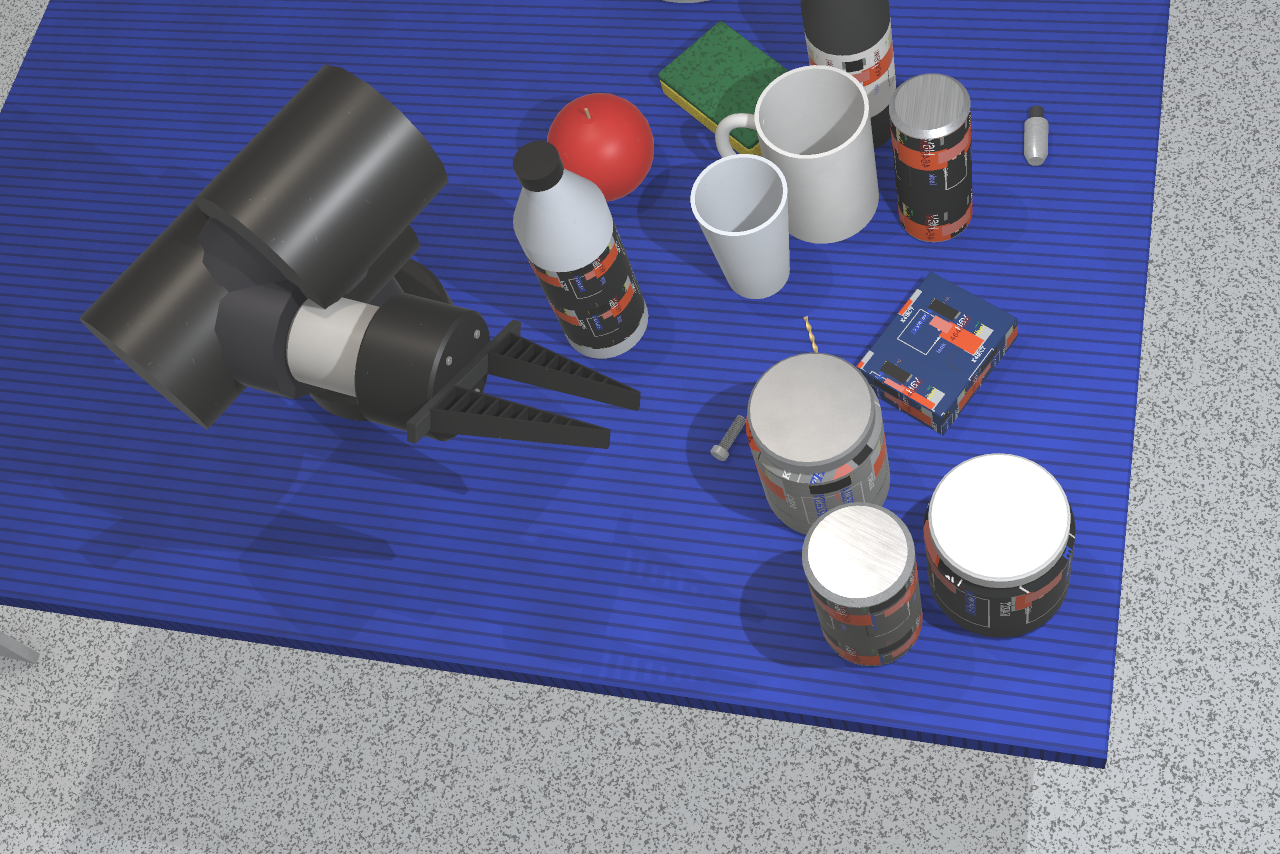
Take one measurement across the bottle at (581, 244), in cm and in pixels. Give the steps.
Physical size ≈ 6.2 cm
Edges: (532, 268), (616, 229)
Apparent size = √((616 - 532)² + (268 - 229)²) = 93 px
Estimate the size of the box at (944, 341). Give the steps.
Physical size ≈ 9.6 cm
Edges: (895, 407), (978, 297)
Apparent size = √((978 - 895)² + (407 - 297)²) = 138 px
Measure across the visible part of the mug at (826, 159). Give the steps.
Physical size ≈ 12.2 cm
Edges: (765, 90), (873, 213)
Apparent size = √((873 - 765)² + (213 - 90)²) = 164 px
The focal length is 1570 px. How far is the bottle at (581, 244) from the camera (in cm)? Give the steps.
Distance = focal length · physical size / apparent size = 1570 · 6.2 / 93 = 104.7 cm
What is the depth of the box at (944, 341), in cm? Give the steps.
Distance = focal length · physical size / apparent size = 1570 · 9.6 / 138 = 109.2 cm
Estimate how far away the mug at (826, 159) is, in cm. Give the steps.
Distance = focal length · physical size / apparent size = 1570 · 12.2 / 164 = 116.8 cm
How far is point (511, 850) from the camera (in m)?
1.760
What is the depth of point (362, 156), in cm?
86.8
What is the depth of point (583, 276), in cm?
105.4
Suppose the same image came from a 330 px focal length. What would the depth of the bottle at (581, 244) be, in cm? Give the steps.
Distance = focal length · physical size / apparent size = 330 · 6.2 / 93 = 22.0 cm
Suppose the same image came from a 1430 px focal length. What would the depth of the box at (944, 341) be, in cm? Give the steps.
Distance = focal length · physical size / apparent size = 1430 · 9.6 / 138 = 99.5 cm
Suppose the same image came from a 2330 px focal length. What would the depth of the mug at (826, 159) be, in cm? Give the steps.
Distance = focal length · physical size / apparent size = 2330 · 12.2 / 164 = 173.3 cm
